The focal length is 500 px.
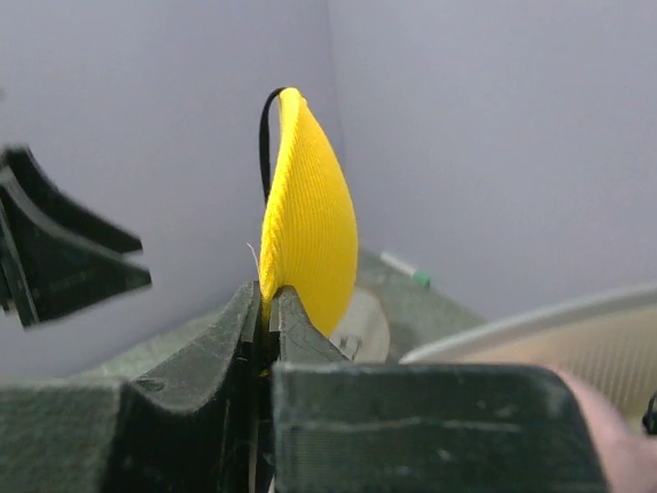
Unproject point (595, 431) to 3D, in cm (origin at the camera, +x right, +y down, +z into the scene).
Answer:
(23.5, 16.4, 46.0)

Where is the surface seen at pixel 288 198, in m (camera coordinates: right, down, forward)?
(-0.012, -0.014, 0.146)

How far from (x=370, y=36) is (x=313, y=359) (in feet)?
2.58

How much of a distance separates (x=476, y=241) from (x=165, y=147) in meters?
0.50

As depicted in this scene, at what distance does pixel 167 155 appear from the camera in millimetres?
758

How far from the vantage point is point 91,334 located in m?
0.79

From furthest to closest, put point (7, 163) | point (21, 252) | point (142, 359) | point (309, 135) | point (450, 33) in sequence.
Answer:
point (142, 359)
point (450, 33)
point (7, 163)
point (21, 252)
point (309, 135)

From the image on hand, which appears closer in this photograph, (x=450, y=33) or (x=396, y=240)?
(x=450, y=33)

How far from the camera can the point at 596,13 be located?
513 mm

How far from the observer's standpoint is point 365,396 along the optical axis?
0.03 meters

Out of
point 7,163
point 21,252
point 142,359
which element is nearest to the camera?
point 21,252

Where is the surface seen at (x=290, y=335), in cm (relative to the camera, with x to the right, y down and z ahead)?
(-0.8, 1.8, 9.9)

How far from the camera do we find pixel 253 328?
10.6cm

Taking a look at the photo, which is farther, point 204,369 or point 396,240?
point 396,240

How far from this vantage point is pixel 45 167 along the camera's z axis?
0.65 meters

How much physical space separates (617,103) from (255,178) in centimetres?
54.9

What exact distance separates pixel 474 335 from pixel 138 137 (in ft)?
1.77

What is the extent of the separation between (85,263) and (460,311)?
0.63 m

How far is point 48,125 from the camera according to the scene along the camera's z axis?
2.097 ft

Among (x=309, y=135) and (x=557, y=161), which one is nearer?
(x=309, y=135)

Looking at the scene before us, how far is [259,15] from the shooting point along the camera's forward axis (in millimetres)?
767

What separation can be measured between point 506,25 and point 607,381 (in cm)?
41.4

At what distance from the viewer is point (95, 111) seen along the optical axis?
0.67 meters
